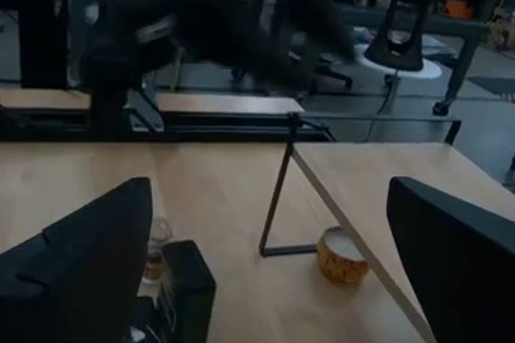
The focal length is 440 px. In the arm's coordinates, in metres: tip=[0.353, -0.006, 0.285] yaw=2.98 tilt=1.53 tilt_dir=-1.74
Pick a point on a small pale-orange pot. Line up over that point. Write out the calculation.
Small pale-orange pot: pixel (340, 256)
Going straight down, the gripper lands: below the picture
Offset right in the picture ≈ 0.148 m
Offset up in the picture ≈ 0.285 m
Picture right, in the arm's axes = (cos(yaw), sin(yaw)) = (cos(2.98), sin(2.98)) = (-0.987, 0.161)
Picture up, in the arm's axes = (-sin(yaw), cos(yaw)) = (-0.161, -0.987)
Move = offset right × picture right + offset up × picture up = 0.148 × (-0.987, 0.161) + 0.285 × (-0.161, -0.987) = (-0.192, -0.257) m
Target = tip + move = (0.353, -0.006) + (-0.192, -0.257) = (0.161, -0.263) m
Distance to move = √((-0.192)² + (-0.257)²) = 0.321 m
Lined up already (within 0.02 m)? 0.321 ≥ 0.02, so no
